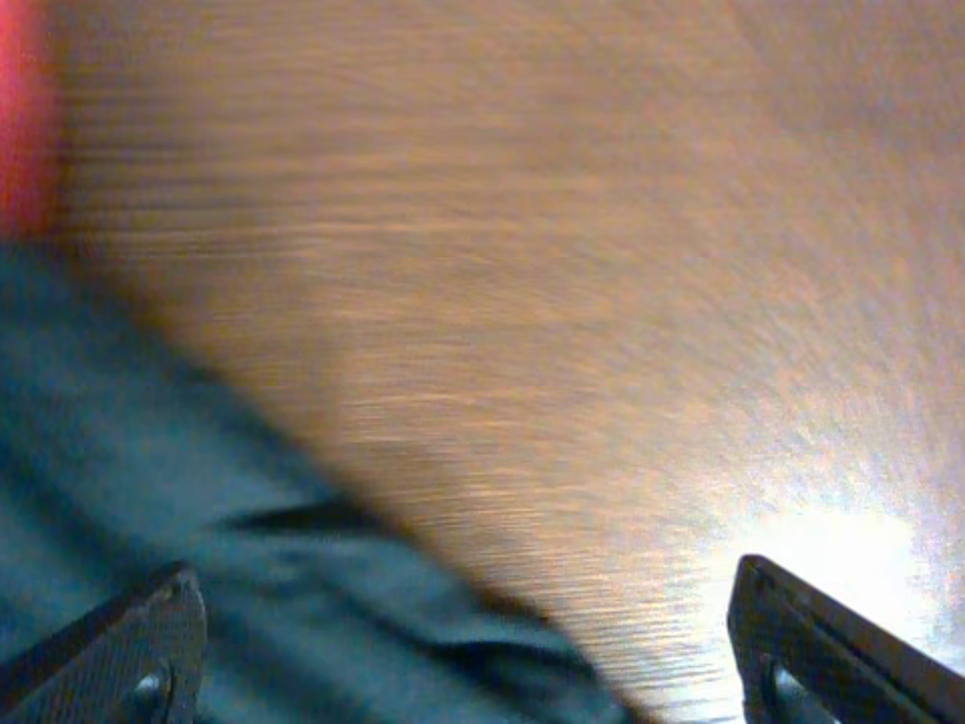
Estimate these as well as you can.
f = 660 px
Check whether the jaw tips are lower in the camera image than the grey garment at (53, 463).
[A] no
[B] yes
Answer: B
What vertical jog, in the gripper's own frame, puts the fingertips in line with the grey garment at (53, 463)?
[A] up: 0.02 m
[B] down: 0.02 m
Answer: B
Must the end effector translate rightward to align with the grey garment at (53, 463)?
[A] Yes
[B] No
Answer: B
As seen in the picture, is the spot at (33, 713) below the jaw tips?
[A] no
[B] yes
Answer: B
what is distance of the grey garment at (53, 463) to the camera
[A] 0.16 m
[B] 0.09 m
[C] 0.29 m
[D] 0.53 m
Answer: A
